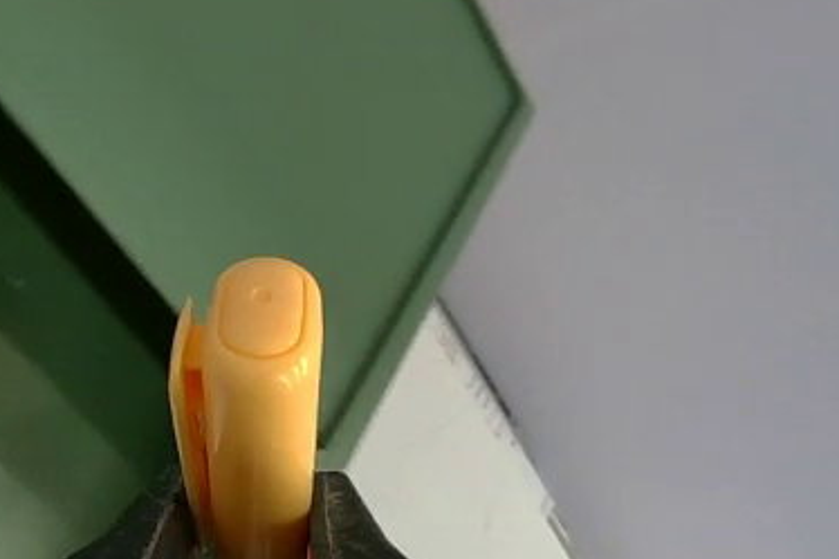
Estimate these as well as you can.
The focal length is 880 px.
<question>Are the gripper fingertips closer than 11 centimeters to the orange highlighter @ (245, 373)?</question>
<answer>yes</answer>
